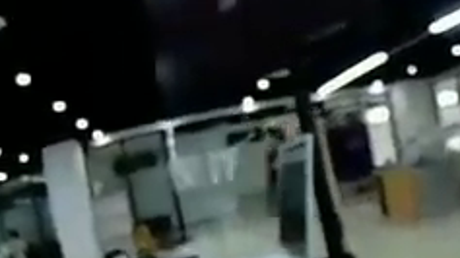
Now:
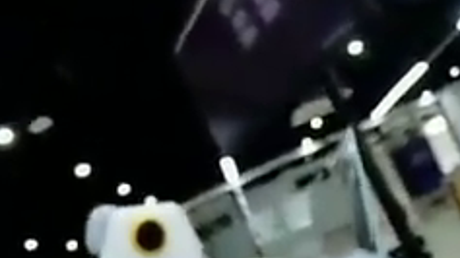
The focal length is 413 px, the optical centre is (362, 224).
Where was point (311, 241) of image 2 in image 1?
[226, 197]
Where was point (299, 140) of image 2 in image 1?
[242, 98]
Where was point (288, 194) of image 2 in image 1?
[216, 147]
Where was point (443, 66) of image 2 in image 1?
[402, 62]
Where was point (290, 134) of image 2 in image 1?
[234, 90]
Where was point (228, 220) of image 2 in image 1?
[152, 159]
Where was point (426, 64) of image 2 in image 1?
[386, 56]
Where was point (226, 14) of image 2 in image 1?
out of view
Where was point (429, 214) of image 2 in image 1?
[351, 200]
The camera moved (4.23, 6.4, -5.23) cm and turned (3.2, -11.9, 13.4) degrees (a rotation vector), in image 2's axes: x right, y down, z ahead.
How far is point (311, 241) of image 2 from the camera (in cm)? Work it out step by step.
In image 1: (226, 197)
Lens distortion: too large to triangulate
Depth by eye ≈ 632.8 cm
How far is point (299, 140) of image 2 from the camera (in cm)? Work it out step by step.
In image 1: (242, 98)
Lens distortion: too large to triangulate
Depth by eye ≈ 629.5 cm
